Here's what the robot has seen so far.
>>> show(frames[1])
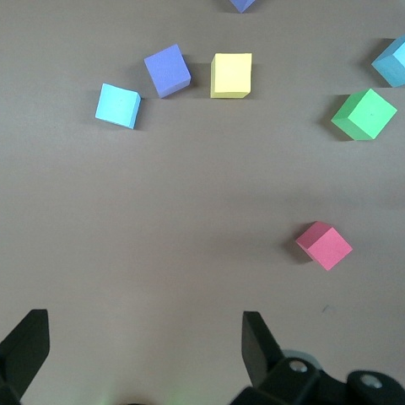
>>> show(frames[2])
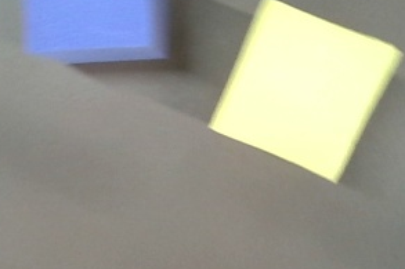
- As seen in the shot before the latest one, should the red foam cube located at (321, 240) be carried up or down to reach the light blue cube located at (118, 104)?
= up
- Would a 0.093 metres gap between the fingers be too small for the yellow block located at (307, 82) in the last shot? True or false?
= False.
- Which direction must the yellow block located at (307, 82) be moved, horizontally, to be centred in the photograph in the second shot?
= left
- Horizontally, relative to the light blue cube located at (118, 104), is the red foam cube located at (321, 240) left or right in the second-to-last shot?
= right
